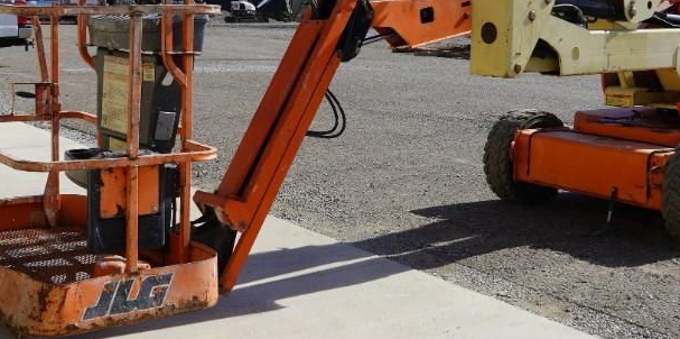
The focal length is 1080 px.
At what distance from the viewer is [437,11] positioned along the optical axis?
20.7ft

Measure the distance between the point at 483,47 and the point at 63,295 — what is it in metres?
3.07

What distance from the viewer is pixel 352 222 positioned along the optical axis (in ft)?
25.4

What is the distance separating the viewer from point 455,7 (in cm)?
639

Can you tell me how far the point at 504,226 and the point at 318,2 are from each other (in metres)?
2.64

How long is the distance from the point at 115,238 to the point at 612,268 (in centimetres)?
311

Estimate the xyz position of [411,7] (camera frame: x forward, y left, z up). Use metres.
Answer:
(6.21, -0.42, 0.94)

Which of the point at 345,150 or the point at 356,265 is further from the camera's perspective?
the point at 345,150

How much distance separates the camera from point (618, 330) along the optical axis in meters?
5.38

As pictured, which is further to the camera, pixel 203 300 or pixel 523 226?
pixel 523 226

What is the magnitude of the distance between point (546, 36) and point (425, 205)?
2181 mm

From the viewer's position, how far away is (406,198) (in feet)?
28.2

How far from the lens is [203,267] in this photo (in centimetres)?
480

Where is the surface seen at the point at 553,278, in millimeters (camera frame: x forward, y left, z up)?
(6278, -1254, -640)

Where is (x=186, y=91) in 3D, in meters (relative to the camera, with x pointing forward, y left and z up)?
(4.80, 0.68, 0.35)

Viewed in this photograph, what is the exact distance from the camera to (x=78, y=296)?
4.43 meters

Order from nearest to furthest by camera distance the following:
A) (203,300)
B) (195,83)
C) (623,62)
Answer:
(203,300) < (623,62) < (195,83)

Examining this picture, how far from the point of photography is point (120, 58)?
199 inches

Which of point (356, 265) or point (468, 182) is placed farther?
point (468, 182)

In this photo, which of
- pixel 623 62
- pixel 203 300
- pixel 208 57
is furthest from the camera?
pixel 208 57

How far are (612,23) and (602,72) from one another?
520 mm

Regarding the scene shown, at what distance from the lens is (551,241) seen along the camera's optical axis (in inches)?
283

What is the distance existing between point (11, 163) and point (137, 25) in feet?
2.45
